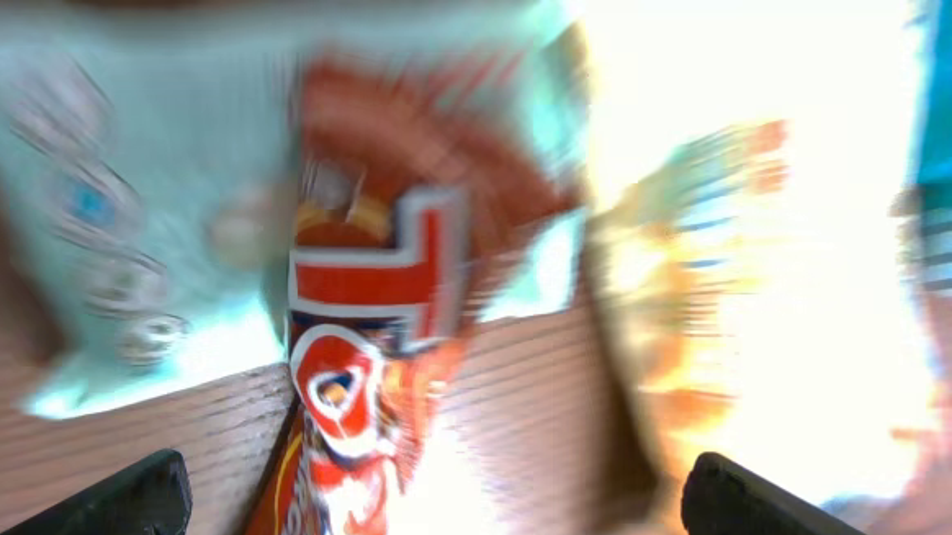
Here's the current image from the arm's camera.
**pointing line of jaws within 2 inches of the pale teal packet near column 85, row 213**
No.

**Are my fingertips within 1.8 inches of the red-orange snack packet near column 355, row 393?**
Yes.

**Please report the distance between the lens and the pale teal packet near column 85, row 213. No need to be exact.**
Approx. 4 inches.

